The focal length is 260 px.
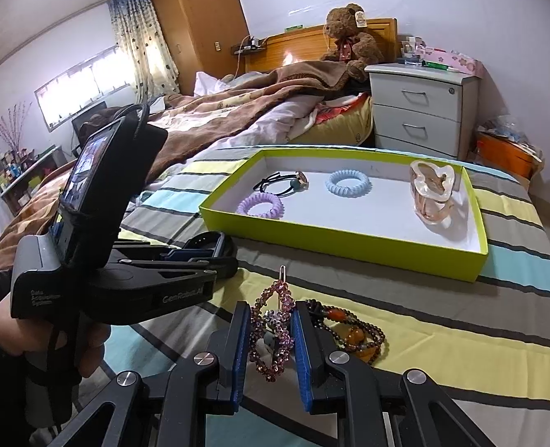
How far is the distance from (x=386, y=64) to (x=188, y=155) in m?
0.922

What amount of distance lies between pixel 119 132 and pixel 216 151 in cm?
42.7

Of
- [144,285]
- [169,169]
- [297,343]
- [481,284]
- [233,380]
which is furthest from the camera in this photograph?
[169,169]

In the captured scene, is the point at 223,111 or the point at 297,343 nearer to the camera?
the point at 297,343

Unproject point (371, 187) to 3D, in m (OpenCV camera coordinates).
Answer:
(0.116, -0.045, 0.289)

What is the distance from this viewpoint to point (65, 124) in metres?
1.838

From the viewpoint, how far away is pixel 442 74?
67.1cm

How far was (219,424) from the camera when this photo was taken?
123 millimetres

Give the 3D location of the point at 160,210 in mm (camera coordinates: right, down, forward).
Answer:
(-173, -23, 360)

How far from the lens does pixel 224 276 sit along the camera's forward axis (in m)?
0.219

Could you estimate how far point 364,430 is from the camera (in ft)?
0.135

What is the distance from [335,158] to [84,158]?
0.283 meters

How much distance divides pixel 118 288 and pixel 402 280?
196 millimetres

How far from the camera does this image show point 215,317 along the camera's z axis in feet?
0.633

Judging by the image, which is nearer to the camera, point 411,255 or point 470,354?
point 470,354

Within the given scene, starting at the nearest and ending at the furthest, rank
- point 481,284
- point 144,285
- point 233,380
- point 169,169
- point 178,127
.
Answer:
point 233,380
point 144,285
point 481,284
point 169,169
point 178,127

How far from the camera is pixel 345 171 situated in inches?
12.37

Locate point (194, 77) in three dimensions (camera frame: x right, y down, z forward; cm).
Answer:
(-73.8, -139.0, 203.6)

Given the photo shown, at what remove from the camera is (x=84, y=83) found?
6.051 feet

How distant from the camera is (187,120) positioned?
1.158 m

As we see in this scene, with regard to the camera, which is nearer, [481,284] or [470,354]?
[470,354]

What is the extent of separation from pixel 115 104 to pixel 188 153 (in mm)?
2295

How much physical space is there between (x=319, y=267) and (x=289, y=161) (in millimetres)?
189
